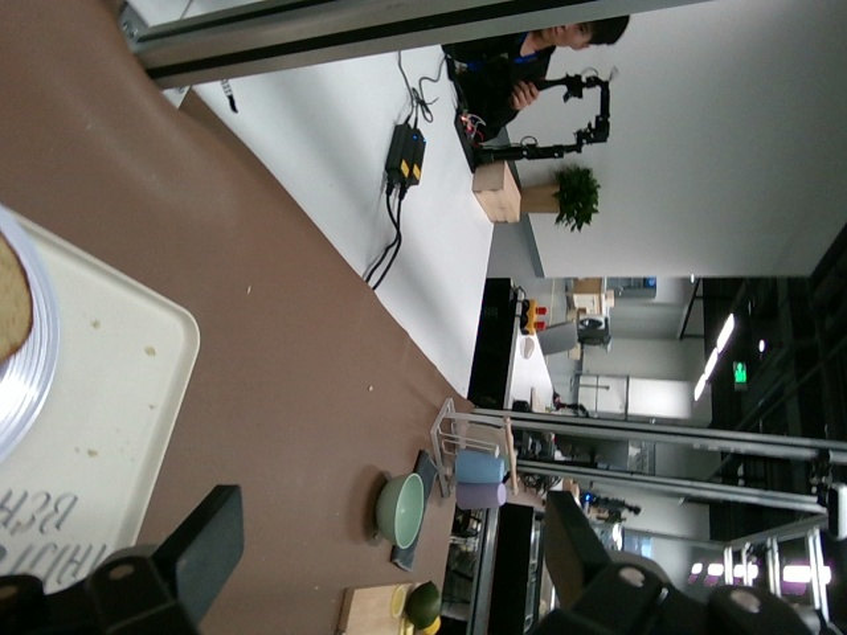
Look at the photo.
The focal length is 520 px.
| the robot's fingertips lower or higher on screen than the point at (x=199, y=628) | higher |
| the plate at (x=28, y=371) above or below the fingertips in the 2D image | above |
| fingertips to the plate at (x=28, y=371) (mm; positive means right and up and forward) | (-269, 12, 192) |
